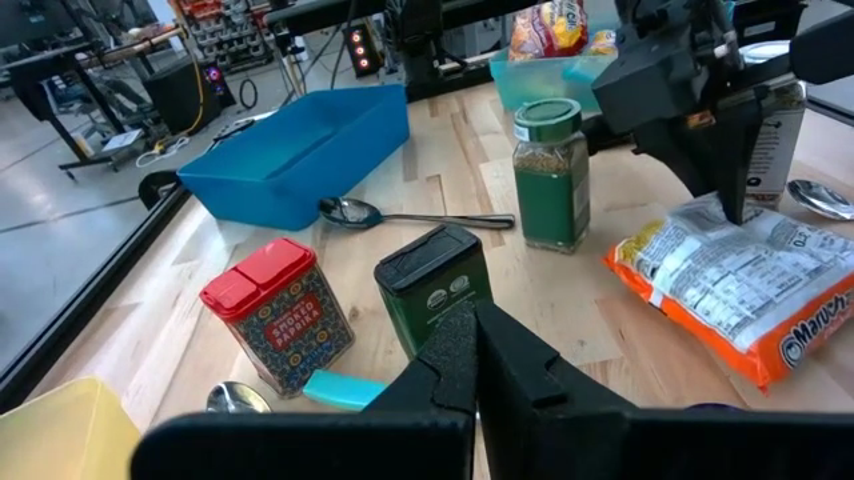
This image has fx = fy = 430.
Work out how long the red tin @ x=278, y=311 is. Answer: 9.0 cm
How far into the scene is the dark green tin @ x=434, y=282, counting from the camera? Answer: 22.9 cm
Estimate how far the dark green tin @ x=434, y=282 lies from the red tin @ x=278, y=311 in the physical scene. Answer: 9.9 cm
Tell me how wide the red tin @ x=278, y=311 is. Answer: 6.2 cm
